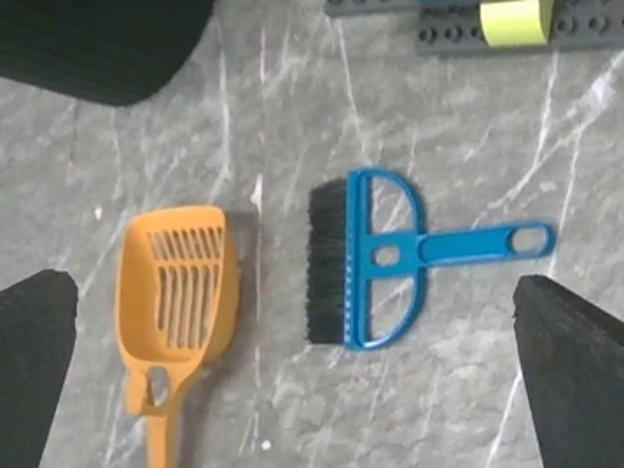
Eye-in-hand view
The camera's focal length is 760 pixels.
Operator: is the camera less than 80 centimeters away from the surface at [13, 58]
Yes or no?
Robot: Yes.
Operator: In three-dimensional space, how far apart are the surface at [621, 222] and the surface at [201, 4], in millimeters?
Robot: 357
